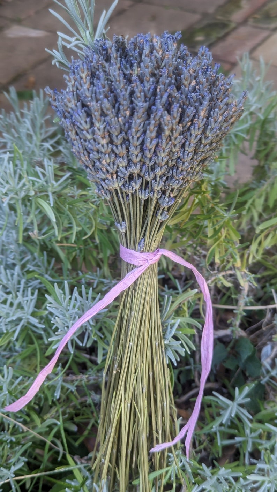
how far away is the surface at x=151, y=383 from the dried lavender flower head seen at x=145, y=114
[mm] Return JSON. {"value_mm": 203}
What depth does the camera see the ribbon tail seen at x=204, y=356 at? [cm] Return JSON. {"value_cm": 39.5}
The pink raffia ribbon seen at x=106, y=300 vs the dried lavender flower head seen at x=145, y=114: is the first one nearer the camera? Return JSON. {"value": false}
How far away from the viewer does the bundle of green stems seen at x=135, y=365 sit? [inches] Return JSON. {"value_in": 13.8}
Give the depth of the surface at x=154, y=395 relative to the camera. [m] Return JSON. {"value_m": 0.370}
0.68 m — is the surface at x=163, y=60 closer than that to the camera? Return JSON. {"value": true}
